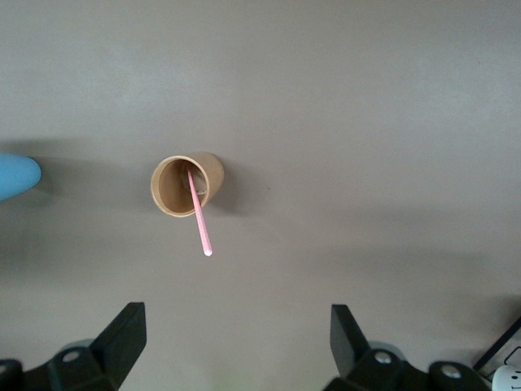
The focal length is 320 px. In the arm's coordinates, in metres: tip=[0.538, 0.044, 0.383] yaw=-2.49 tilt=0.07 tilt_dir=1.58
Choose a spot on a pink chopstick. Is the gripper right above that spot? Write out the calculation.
Pink chopstick: pixel (205, 238)
Where the gripper would land: (263, 193)
Offset right in the image ≈ -0.065 m
Offset up in the image ≈ -0.028 m
Image right, in the arm's axes = (cos(yaw), sin(yaw)) = (cos(-2.49), sin(-2.49)) = (-0.795, -0.606)
Image up, in the arm's axes = (-sin(yaw), cos(yaw)) = (0.606, -0.795)
Move = offset right × image right + offset up × image up = -0.065 × (-0.795, -0.606) + (-0.028) × (0.606, -0.795) = (0.035, 0.062) m
Target = tip + move = (0.538, 0.044) + (0.035, 0.062) = (0.573, 0.106) m
Length of the move = √(0.035² + 0.062²) = 0.071 m
Lined up (within 0.02 m)? 0.071 ≥ 0.02, so no
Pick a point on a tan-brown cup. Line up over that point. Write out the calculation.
Tan-brown cup: pixel (168, 182)
Where the gripper would land: (263, 193)
Offset right in the image ≈ -0.137 m
Offset up in the image ≈ 0.029 m
Image right, in the arm's axes = (cos(yaw), sin(yaw)) = (cos(-2.49), sin(-2.49)) = (-0.795, -0.606)
Image up, in the arm's axes = (-sin(yaw), cos(yaw)) = (0.606, -0.795)
Move = offset right × image right + offset up × image up = -0.137 × (-0.795, -0.606) + 0.029 × (0.606, -0.795) = (0.126, 0.060) m
Target = tip + move = (0.538, 0.044) + (0.126, 0.060) = (0.664, 0.104) m
Length of the move = √(0.126² + 0.060²) = 0.140 m
Lined up already (within 0.02 m)? 0.140 ≥ 0.02, so no
